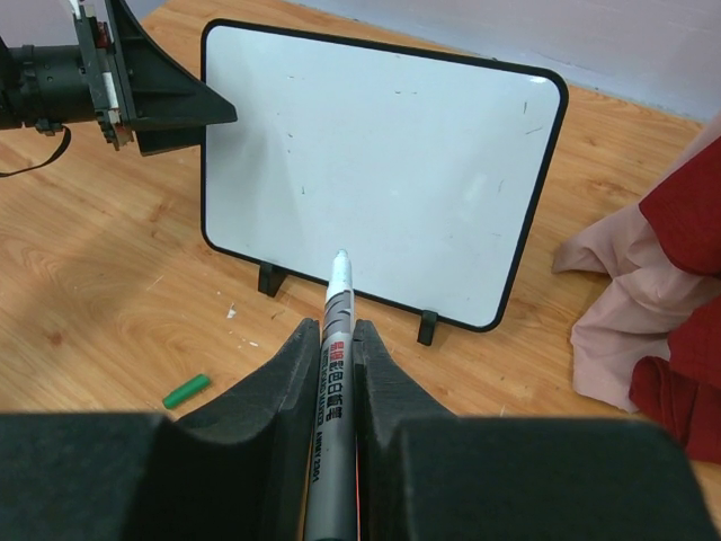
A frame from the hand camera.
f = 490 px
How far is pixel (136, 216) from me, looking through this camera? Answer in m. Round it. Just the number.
0.54
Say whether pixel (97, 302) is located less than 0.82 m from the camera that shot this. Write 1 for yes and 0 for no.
1
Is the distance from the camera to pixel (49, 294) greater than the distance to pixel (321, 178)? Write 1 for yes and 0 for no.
1
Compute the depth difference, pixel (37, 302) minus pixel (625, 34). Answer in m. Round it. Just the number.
-0.08
